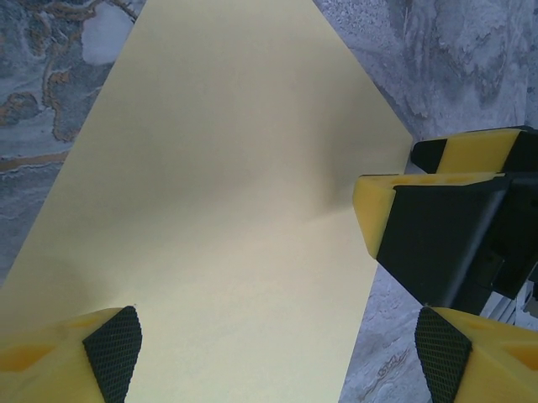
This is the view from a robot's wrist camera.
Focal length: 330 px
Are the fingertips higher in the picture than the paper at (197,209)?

No.

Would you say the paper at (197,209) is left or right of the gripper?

Hmm, left.

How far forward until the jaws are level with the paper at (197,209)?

1.6 in along the approach axis.

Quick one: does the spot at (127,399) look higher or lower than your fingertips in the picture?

In the picture, the spot at (127,399) appears lower than the fingertips.

